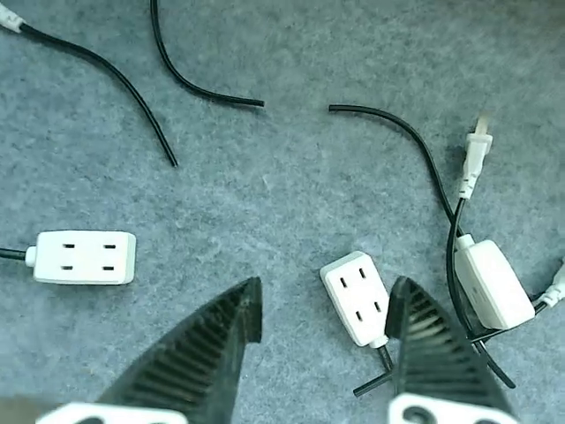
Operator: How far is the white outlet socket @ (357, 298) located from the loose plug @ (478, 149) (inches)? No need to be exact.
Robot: Around 5 inches
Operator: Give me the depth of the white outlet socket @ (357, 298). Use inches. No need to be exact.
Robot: Around 9 inches
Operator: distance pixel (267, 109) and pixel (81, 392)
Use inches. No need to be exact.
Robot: Around 8 inches
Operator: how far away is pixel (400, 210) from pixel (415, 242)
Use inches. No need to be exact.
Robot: Around 1 inch
